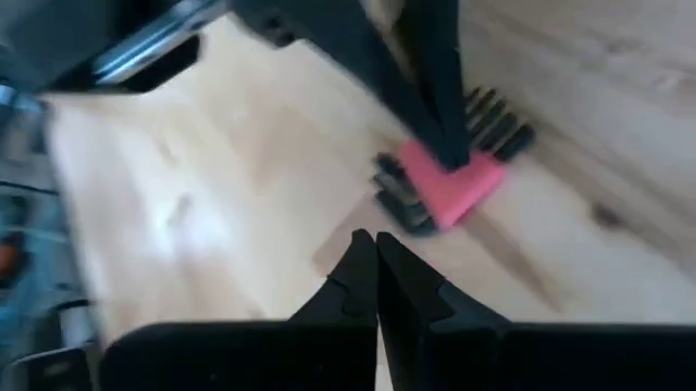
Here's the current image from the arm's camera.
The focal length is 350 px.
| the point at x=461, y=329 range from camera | 0.06 m |
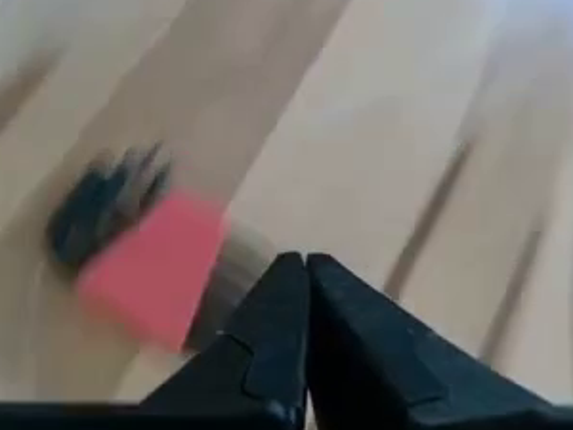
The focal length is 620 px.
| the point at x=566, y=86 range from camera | 0.22 m |
